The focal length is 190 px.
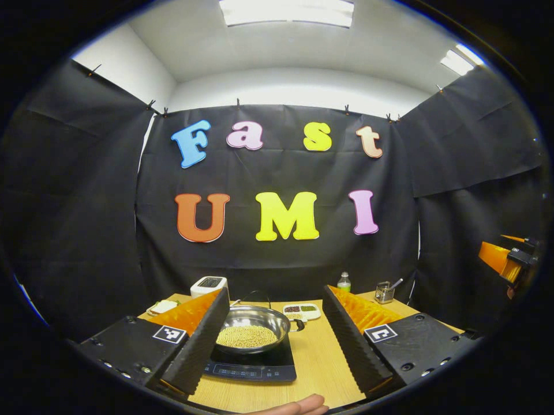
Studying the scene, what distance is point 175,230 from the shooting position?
887 mm

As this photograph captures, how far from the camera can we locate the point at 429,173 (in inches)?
31.87

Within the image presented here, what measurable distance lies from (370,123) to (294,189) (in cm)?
80.0

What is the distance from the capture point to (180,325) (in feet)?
0.235

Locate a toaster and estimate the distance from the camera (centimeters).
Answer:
(208, 285), 65.0 centimeters

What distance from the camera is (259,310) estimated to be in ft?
1.608

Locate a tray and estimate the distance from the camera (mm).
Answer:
[301,312], 641 mm

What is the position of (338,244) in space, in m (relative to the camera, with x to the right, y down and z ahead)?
(0.326, 0.223, 0.921)

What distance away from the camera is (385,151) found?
996 mm

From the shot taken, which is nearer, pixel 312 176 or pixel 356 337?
pixel 356 337

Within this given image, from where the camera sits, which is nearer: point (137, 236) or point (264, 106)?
point (137, 236)

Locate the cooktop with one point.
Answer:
[252,366]

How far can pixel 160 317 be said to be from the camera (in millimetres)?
75

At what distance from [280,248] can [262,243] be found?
9.6cm

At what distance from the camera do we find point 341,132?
3.495 feet

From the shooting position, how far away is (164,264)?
837 mm

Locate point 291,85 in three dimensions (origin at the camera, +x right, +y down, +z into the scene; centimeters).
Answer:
(11.9, -119.8, 125.3)

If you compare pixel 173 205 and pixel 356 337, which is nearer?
pixel 356 337

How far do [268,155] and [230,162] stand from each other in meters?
0.222

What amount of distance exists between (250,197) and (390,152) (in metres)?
0.941
